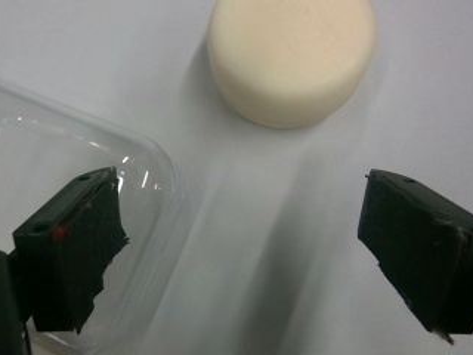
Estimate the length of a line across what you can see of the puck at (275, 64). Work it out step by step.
True size ≈ 5.8 cm
Endpoints: (210, 64), (367, 64)
Size in the image = 367 - 210 = 157 px
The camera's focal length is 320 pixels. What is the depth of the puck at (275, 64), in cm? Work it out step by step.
Depth = focal length · true size / size in the image = 320 · 5.8 / 157 = 11.8 cm
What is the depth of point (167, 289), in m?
0.14
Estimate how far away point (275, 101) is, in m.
0.12
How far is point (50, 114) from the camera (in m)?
0.16
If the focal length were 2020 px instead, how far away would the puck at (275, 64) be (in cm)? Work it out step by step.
Depth = focal length · true size / size in the image = 2020 · 5.8 / 157 = 74.6 cm
